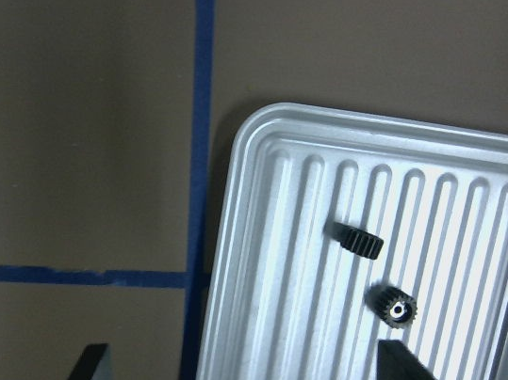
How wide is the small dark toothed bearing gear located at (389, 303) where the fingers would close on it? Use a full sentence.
For the small dark toothed bearing gear located at (389, 303), the width is 0.019 m.
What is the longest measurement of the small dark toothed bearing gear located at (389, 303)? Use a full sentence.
The longest measurement of the small dark toothed bearing gear located at (389, 303) is around 0.028 m.
